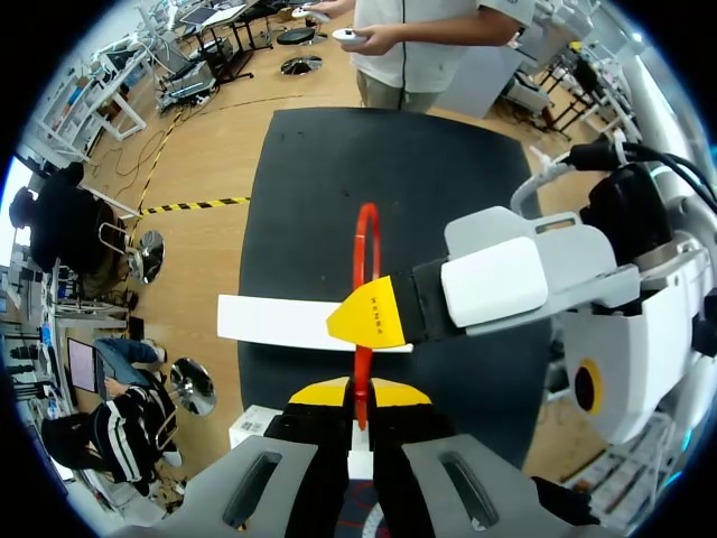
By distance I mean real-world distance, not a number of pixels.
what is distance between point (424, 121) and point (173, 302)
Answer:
About 1.568 m, straight-line.
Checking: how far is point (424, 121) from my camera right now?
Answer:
It's roughly 0.480 m from the lens.
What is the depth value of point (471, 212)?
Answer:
I'd say 0.455 m.
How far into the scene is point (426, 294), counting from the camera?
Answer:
The depth is 0.078 m.
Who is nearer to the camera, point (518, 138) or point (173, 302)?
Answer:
Point (173, 302) sits closer.
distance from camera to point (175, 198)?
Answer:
That's 1.195 m.
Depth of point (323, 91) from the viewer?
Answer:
Roughly 1.353 m.
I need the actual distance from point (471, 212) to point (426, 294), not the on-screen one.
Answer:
About 0.453 m, straight-line.
